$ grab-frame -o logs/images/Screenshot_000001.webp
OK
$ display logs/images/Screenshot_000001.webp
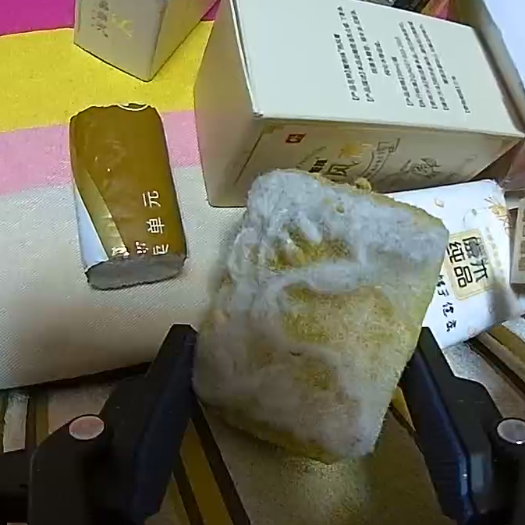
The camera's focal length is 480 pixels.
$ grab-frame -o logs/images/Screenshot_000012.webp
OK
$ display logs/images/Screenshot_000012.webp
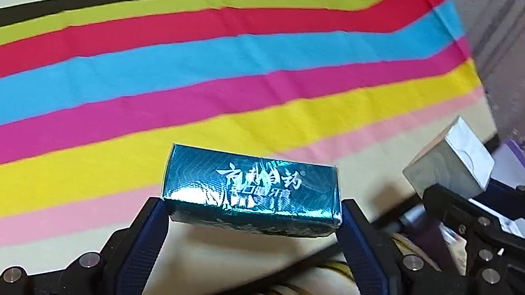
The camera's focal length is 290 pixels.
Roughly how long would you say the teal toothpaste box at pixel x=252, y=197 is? About 67 millimeters.
